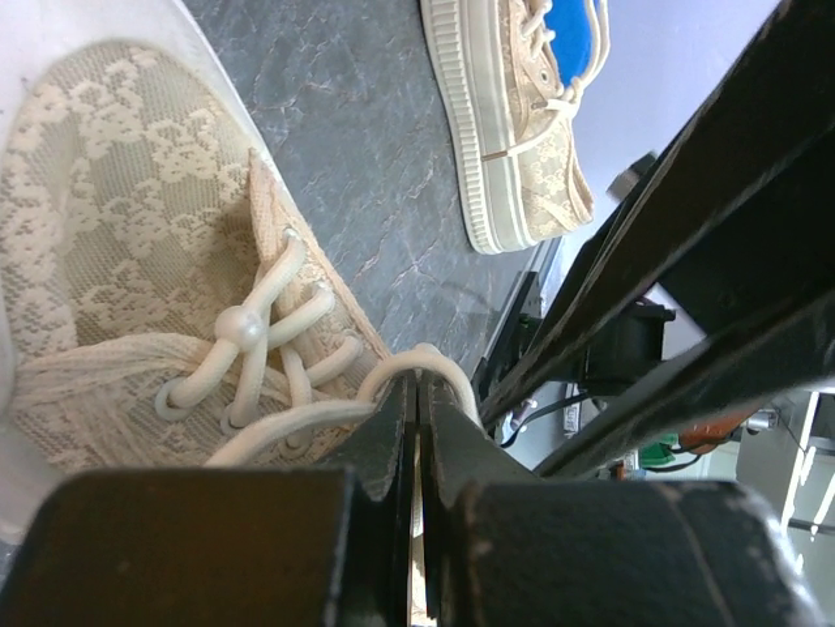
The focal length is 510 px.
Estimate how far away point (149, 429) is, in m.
0.097
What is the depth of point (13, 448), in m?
0.081
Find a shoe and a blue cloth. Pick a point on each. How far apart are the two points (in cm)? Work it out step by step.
Shoe: at (512, 110), depth ~ 31.6 cm
Blue cloth: at (572, 46), depth ~ 32.6 cm
Difference across the image ~ 6.2 cm
Depth difference = 32.6 - 31.6 = 1.0 cm
Straight-line distance = sqrt(difference across the image**2 + depth difference**2) = sqrt(6.2**2 + 1.0**2) = 6.3 cm
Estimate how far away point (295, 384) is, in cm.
11.9
